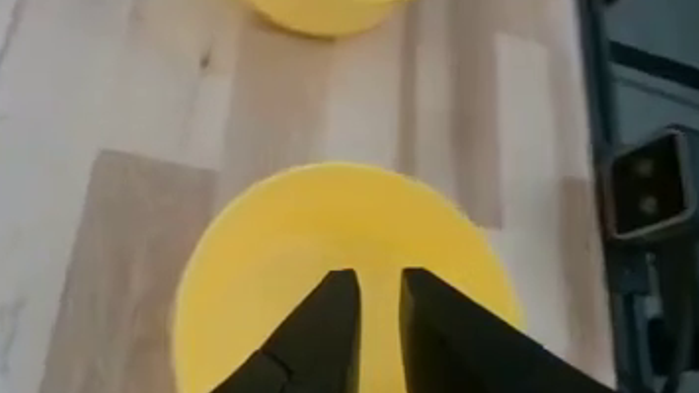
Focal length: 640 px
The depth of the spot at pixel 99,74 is 250 millimetres.
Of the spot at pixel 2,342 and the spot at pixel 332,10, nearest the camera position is the spot at pixel 2,342.
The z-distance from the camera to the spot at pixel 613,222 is 301 millimetres.
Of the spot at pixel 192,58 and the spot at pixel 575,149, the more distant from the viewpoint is the spot at pixel 575,149.
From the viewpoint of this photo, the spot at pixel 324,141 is 276 millimetres away.
